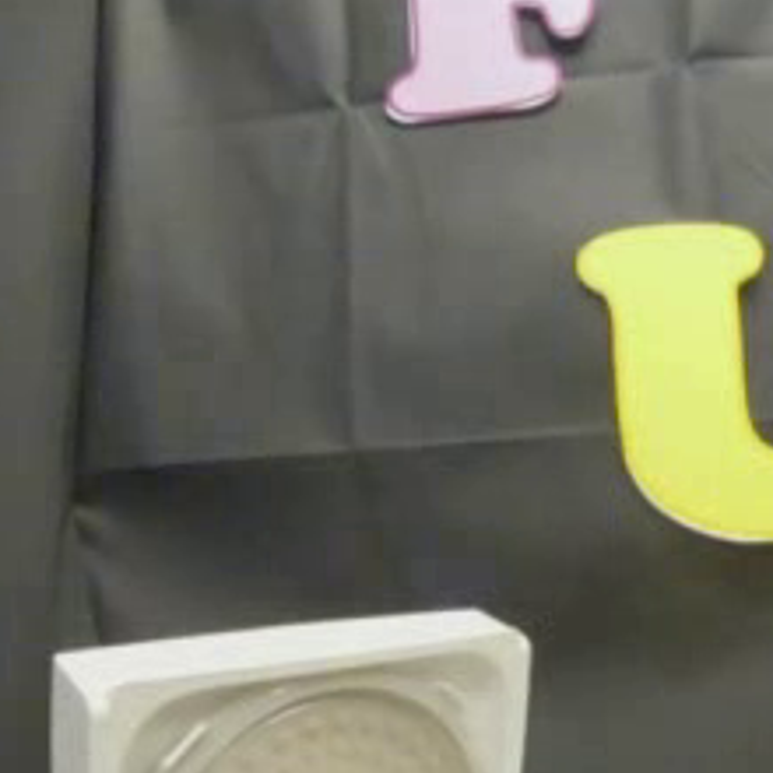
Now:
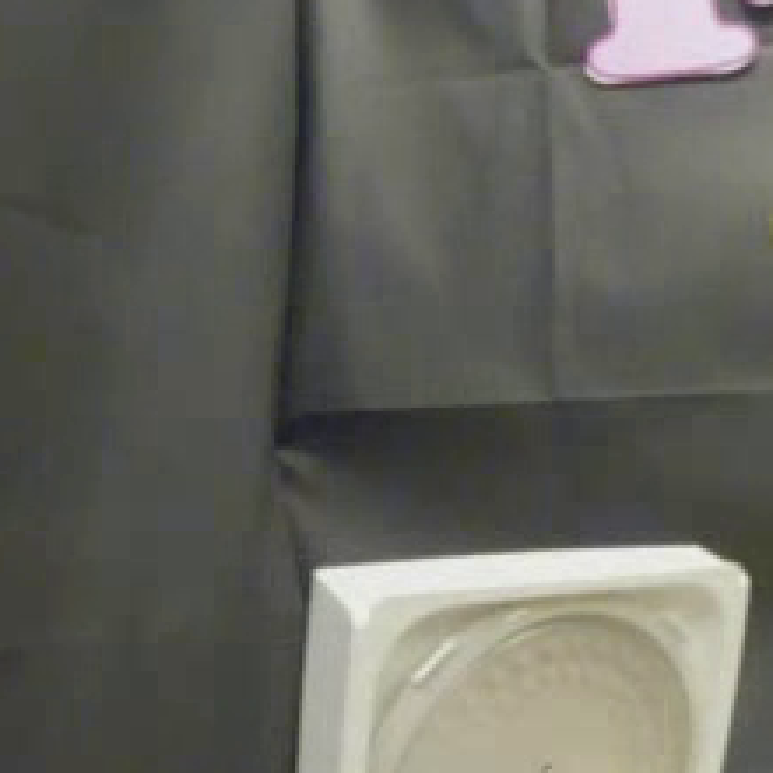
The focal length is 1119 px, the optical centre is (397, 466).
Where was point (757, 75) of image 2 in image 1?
[559, 110]
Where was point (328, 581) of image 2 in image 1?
[68, 667]
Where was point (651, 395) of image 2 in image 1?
[451, 442]
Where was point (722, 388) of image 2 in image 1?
[523, 433]
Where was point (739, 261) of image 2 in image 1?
[540, 302]
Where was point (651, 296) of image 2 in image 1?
[450, 341]
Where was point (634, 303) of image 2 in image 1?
[431, 349]
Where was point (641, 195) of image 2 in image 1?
[439, 236]
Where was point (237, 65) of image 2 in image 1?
[32, 108]
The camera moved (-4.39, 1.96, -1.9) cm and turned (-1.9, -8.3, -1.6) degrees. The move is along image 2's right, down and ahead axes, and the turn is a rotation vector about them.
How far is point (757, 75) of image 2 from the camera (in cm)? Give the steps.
Same point in image 1: (559, 110)
Lens distortion: too large to triangulate
Estimated depth ≈ 107.3 cm
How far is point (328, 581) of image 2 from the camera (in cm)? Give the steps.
Same point in image 1: (68, 667)
Lens distortion: too large to triangulate
Estimated depth ≈ 47.8 cm
